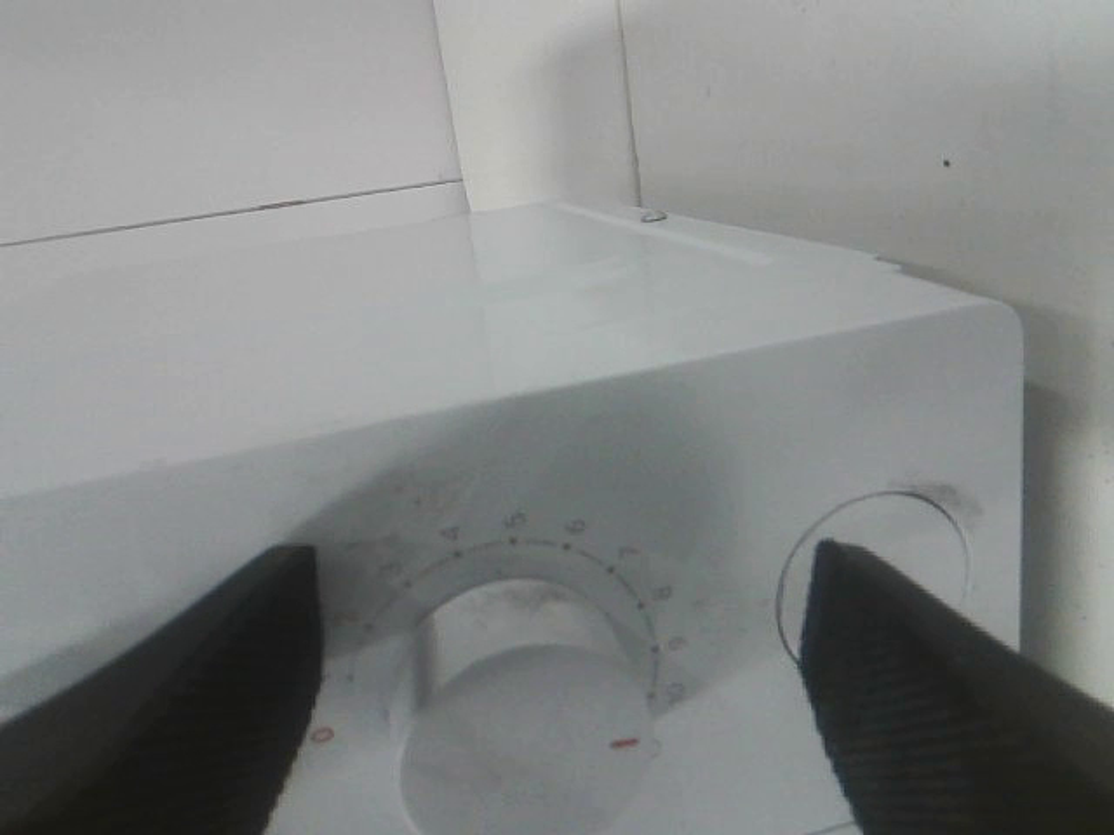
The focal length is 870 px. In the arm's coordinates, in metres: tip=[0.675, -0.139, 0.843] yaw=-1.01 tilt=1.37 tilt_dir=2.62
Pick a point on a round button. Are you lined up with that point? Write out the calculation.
Round button: at (914, 536)
Going straight down, the gripper lands at: (558, 611)
Gap right in the image ≈ -0.006 m (measured in the arm's xy plane; from this camera angle, the point appears right of the landing spot)
Gap up in the image ≈ -0.012 m (measured in the arm's xy plane; from this camera angle, the point appears above the landing spot)
Image right, in the arm's axes = (cos(yaw), sin(yaw)) = (cos(-1.01), sin(-1.01)) = (0.532, -0.847)
Image up, in the arm's axes = (-sin(yaw), cos(yaw)) = (0.847, 0.532)
Move = gap right · image right + gap up · image up = -0.006 · (0.532, -0.847) + (-0.012) · (0.847, 0.532) = (-0.013, -0.001) m
Target = tip + move = (0.675, -0.139) + (-0.013, -0.001) = (0.662, -0.140) m
Length of the move = √((-0.013)² + (-0.001)²) = 0.013 m
Lined up (within 0.02 m)? 0.013 < 0.02, so yes
